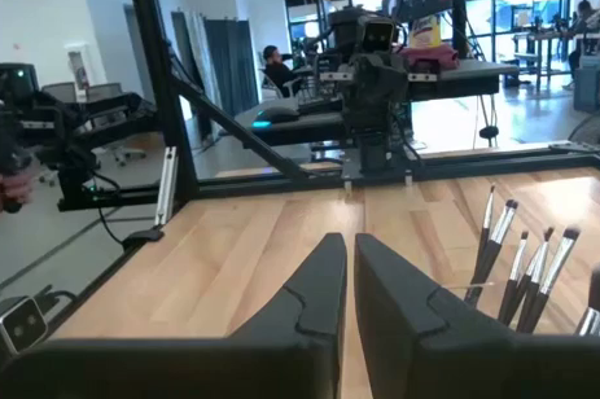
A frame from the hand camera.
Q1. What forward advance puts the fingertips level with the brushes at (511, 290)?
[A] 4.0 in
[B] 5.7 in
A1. [B]

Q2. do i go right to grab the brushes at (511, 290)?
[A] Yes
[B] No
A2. [A]

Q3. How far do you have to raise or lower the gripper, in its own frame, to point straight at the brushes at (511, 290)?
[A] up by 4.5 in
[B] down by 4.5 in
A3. [B]

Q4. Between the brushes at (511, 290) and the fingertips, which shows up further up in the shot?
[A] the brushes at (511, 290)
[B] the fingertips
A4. [B]

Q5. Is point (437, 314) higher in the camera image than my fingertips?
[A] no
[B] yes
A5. [A]

